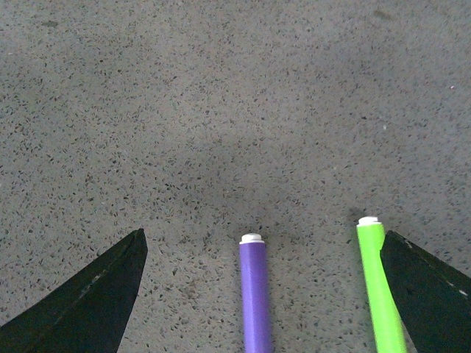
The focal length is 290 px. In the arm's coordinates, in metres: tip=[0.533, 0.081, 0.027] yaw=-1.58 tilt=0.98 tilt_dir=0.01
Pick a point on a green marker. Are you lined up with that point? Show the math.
Green marker: at (390, 340)
Where the gripper would land if lowered vertically: (251, 275)
Gap right in the image ≈ 0.077 m
Gap up in the image ≈ -0.033 m
Image right, in the arm's axes = (cos(yaw), sin(yaw)) = (cos(-1.58), sin(-1.58)) = (-0.009, -1.000)
Image up, in the arm's axes = (-sin(yaw), cos(yaw)) = (1.000, -0.009)
Move = gap right × image right + gap up × image up = 0.077 × (-0.009, -1.000) + (-0.033) × (1.000, -0.009) = (-0.034, -0.077) m
New position = tip + move = (0.533, 0.081) + (-0.034, -0.077) = (0.499, 0.004) m
Distance to move = √((-0.034)² + (-0.077)²) = 0.084 m
Lined up (within 0.02 m)? 0.084 ≥ 0.02, so no
